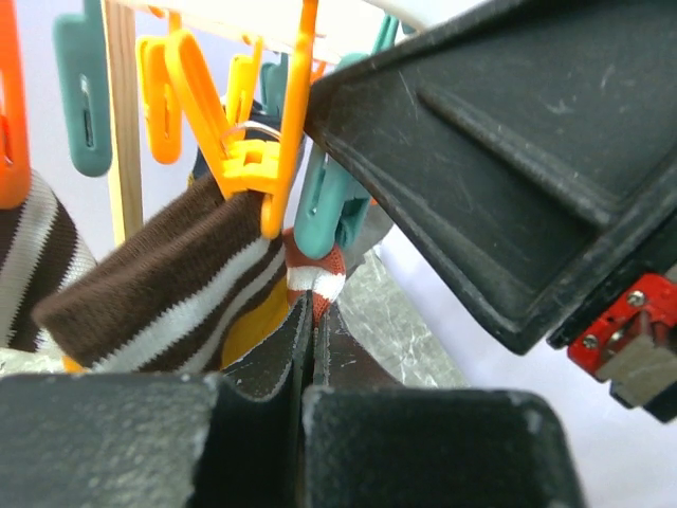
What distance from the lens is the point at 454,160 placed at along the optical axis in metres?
0.079

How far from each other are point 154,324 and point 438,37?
92 mm

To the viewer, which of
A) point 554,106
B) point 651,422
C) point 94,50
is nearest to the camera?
point 554,106

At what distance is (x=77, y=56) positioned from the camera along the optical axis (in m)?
0.162

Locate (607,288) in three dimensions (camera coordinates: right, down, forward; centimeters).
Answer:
(4.1, 0.5, 6.2)

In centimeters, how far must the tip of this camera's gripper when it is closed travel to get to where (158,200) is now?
47.3

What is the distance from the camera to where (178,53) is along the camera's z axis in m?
0.095

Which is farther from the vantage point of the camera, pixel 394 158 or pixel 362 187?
pixel 362 187

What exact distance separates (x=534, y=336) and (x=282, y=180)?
0.232 feet

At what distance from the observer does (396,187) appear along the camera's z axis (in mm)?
88

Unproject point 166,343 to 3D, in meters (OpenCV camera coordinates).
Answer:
(-0.045, 0.023, 0.108)

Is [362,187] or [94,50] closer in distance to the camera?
[362,187]

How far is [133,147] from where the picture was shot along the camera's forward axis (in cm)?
32.2

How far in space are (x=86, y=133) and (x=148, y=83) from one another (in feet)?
0.118

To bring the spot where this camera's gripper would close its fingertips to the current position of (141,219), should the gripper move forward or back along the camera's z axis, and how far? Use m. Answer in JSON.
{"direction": "forward", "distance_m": 0.223}

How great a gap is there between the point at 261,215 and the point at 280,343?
3.8cm

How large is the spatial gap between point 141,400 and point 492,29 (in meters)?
0.078

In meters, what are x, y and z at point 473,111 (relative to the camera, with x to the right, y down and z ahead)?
(0.025, -0.026, 0.075)

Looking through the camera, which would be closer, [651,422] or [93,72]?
[93,72]

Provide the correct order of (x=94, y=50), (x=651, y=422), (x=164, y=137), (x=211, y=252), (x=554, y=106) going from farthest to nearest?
(x=651, y=422)
(x=164, y=137)
(x=94, y=50)
(x=211, y=252)
(x=554, y=106)

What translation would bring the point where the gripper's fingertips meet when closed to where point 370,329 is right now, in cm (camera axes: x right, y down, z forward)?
(6.2, 10.4, 54.4)

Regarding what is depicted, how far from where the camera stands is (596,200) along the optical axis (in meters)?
0.059

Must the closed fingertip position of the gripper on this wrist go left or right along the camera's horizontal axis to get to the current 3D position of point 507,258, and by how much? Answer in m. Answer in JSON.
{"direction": "right", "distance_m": 0.036}

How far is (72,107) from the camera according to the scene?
16.9 cm

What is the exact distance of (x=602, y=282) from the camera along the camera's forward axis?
0.200ft

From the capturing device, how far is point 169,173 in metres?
0.531

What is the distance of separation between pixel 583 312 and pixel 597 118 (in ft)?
0.098
